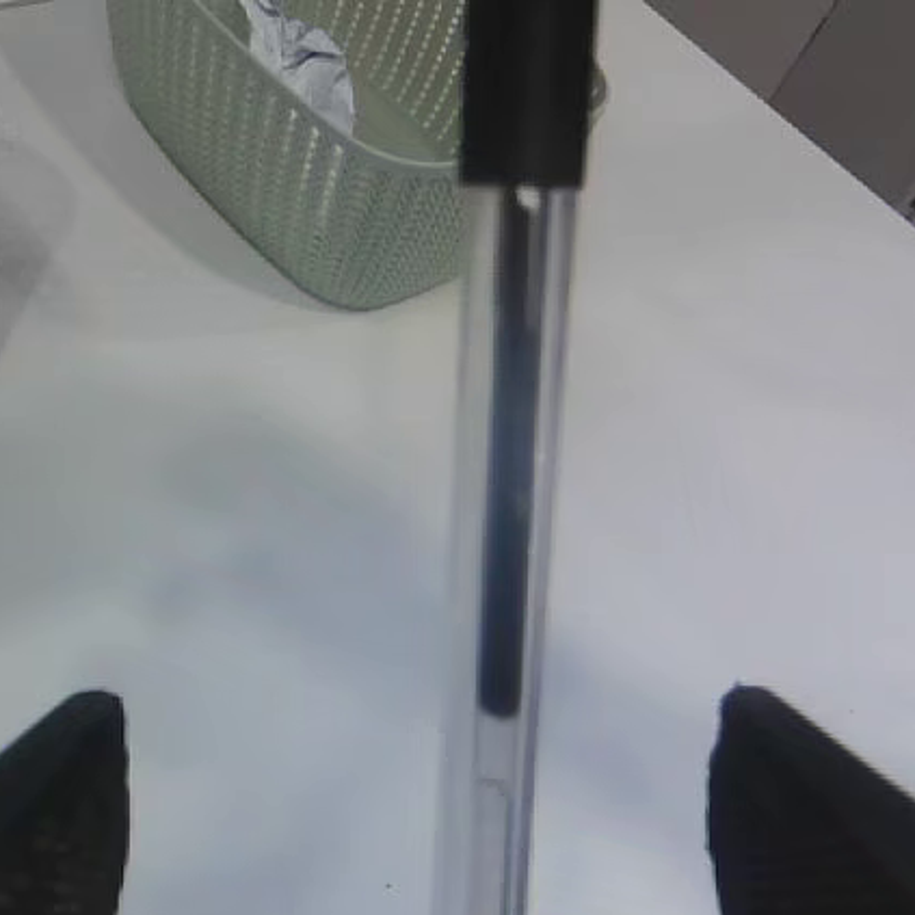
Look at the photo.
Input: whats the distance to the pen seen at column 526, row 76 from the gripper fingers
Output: It measures 0.074 metres.
